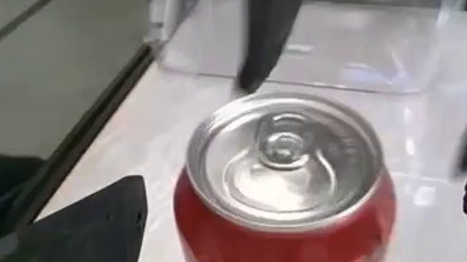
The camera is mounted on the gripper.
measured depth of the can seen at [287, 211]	101 mm
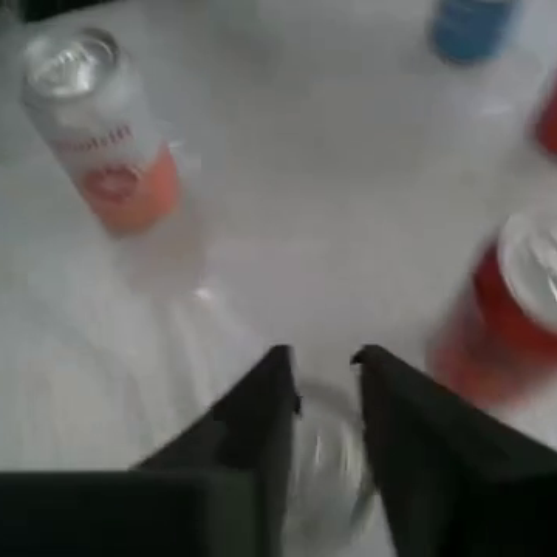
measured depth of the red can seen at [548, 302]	190 mm
